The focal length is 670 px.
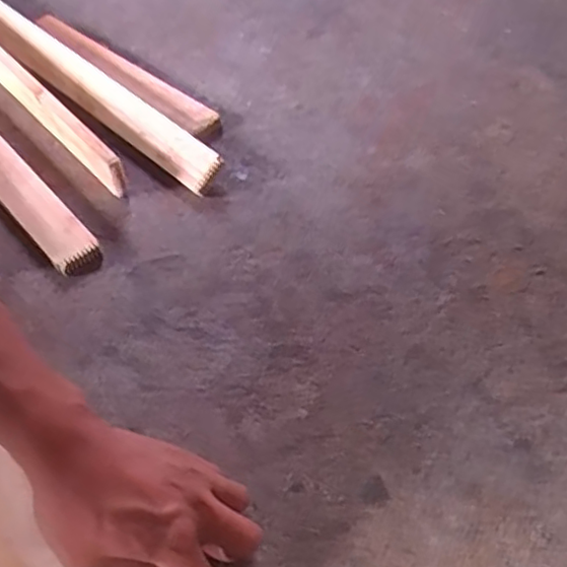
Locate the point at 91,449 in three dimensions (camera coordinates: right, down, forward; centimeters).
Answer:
(-10.6, 9.2, 36.8)

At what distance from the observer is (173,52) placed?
851mm

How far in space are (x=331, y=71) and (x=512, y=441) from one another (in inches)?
19.07

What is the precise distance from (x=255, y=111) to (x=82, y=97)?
0.187 meters

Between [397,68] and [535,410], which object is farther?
[397,68]

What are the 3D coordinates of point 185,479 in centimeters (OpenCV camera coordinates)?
(-6.0, 12.1, 40.4)

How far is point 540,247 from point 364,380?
0.227 m

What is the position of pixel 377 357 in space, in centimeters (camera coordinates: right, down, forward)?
(7.8, 6.2, 54.6)

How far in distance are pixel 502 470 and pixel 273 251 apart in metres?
0.279

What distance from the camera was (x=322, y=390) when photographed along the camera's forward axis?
528mm

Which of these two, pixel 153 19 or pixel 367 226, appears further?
pixel 153 19

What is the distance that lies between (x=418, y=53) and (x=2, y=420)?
0.663 meters

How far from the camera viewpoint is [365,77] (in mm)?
780

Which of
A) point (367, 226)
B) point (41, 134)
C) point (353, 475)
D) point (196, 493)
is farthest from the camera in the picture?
point (41, 134)

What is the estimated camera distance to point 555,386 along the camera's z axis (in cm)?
52.6

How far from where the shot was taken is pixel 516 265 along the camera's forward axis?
0.609 m

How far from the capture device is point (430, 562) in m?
0.436

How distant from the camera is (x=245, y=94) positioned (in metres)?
0.783

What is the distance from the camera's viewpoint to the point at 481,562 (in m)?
0.435

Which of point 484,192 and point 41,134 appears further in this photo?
point 41,134

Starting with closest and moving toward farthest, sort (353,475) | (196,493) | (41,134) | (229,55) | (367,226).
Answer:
(196,493)
(353,475)
(367,226)
(41,134)
(229,55)

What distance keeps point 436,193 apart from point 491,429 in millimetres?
263

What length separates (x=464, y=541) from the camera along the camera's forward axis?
0.446 meters
